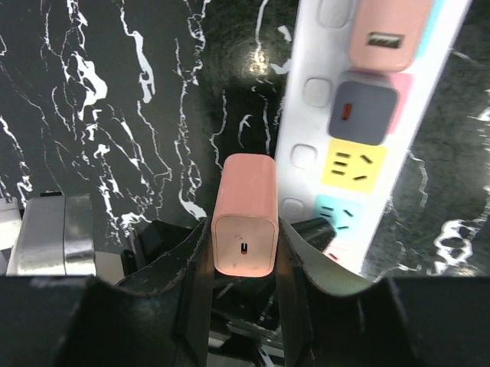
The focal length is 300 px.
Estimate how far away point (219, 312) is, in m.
0.161
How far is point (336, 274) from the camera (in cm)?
7.9
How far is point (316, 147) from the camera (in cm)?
19.0
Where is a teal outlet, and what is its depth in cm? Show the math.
Position in the image: (342, 213)
Endpoints: (313, 212), (360, 223)
Apparent span = √((360 − 313)² + (223 − 212)²) = 48 px
True span ≈ 3.3 cm
Depth = focal length × true span / apparent span = 300 × 3.3 / 48 = 20.6 cm
